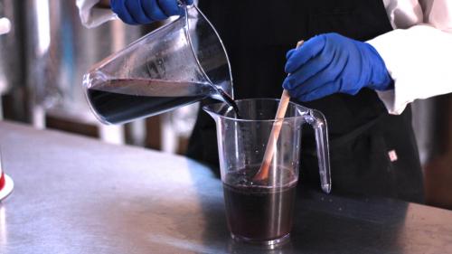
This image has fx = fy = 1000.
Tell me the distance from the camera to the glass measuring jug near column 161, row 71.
It's about 1.32 m away.
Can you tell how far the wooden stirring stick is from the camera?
Roughly 1.26 m.
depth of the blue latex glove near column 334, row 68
The depth is 1.34 m.
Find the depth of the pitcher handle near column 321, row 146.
Roughly 1.29 m.
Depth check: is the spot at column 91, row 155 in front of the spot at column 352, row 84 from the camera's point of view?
no
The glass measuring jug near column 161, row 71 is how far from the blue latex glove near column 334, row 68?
About 0.23 m.
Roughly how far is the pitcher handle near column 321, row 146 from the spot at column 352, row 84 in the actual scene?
About 0.13 m.
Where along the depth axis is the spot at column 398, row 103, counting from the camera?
1.44 m, roughly.
